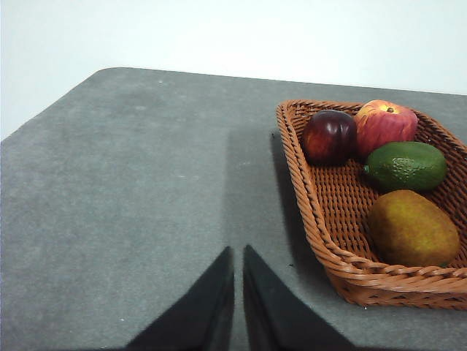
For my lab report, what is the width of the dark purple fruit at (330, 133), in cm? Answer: 6.0 cm
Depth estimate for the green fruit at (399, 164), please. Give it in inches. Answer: 13.0 in
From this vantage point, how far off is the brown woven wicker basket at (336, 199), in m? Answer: 0.342 m
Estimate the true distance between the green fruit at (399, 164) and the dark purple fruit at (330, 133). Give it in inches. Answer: 3.0 in
